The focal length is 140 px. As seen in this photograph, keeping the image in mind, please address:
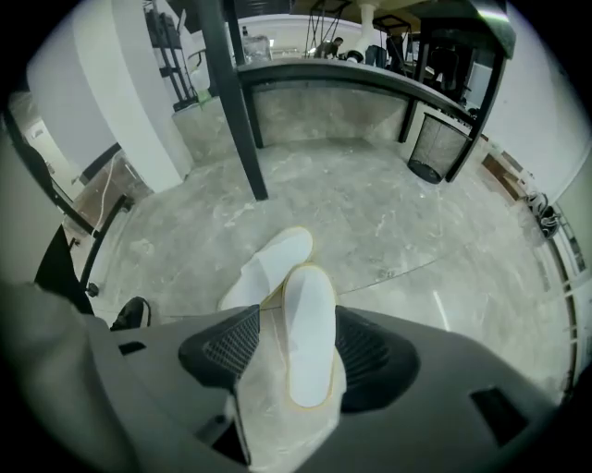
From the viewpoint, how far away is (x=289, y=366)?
0.202m

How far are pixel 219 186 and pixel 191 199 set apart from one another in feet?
0.426

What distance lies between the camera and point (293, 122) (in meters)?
0.617

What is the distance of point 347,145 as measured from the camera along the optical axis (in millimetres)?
652

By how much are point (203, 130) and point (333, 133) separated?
2.356ft

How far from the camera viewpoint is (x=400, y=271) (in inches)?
11.19

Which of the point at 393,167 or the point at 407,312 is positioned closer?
the point at 407,312

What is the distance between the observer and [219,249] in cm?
33.9

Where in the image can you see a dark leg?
(235, 101)

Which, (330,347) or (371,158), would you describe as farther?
(371,158)

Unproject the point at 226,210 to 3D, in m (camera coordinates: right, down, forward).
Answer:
(-0.227, -0.095, 0.418)

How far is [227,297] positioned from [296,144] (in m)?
0.767

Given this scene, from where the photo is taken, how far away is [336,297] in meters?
0.267

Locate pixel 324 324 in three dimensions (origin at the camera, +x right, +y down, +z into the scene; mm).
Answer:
(51, 157, 230)

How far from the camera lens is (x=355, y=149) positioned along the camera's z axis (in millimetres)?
625

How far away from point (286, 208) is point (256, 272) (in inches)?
8.33

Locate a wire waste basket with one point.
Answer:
(431, 149)

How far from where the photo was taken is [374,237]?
0.337 meters

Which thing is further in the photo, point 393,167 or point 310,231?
point 393,167
